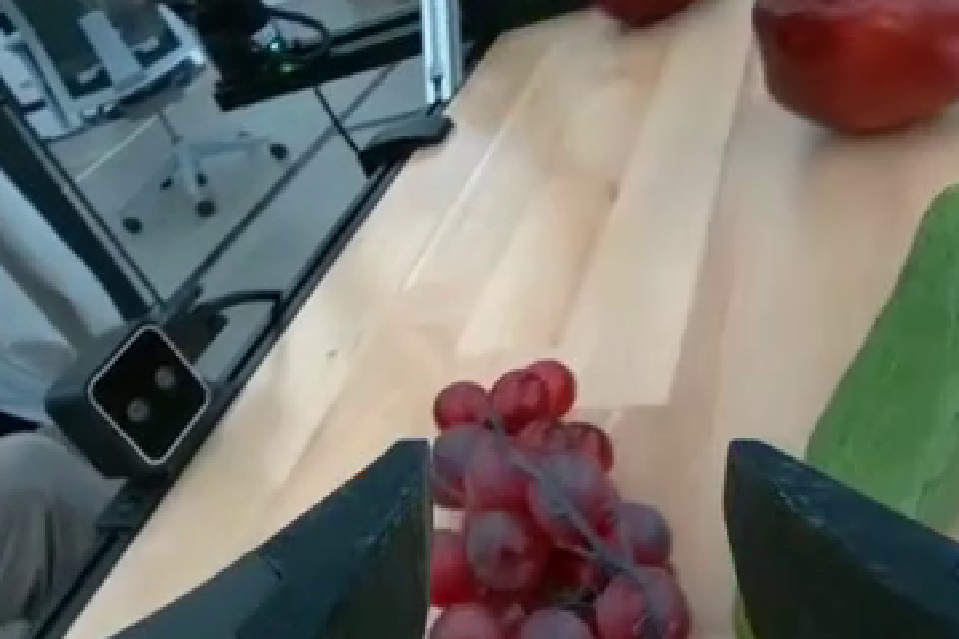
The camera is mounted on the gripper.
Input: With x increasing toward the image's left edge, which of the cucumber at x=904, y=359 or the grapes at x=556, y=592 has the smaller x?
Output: the cucumber
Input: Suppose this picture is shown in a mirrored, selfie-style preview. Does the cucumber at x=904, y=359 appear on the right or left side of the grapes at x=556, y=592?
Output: left
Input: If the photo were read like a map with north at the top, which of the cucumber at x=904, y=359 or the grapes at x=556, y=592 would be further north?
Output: the cucumber
